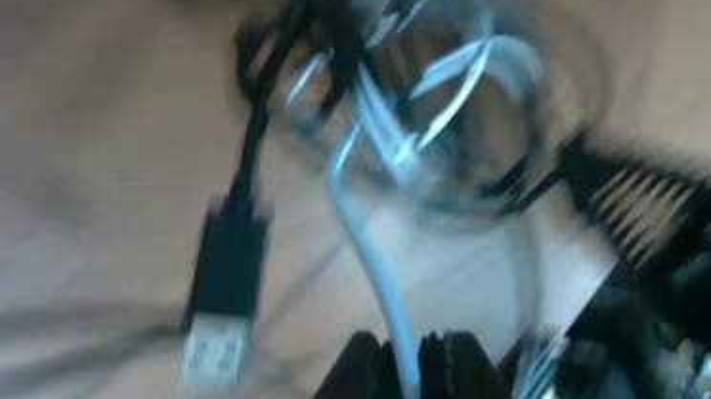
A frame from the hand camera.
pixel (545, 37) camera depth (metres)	0.459
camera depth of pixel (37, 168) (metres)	0.177
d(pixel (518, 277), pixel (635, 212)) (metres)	0.287
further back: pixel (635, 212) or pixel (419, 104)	pixel (419, 104)
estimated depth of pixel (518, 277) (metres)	0.505
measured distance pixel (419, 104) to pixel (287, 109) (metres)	0.104
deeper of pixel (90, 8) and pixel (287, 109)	pixel (287, 109)
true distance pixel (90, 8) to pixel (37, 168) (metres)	0.047
